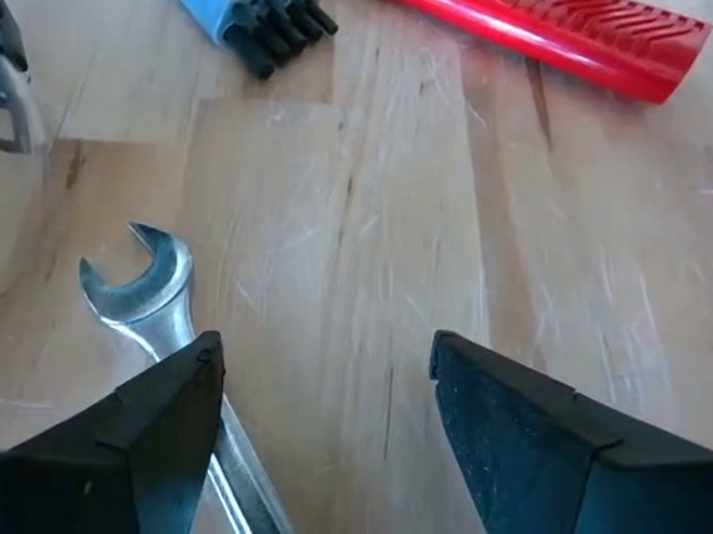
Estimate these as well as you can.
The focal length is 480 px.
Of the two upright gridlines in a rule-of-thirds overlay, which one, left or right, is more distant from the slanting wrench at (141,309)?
right
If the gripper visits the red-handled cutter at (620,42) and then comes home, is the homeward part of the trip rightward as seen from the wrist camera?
no
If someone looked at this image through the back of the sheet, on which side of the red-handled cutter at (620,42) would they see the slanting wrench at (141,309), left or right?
right
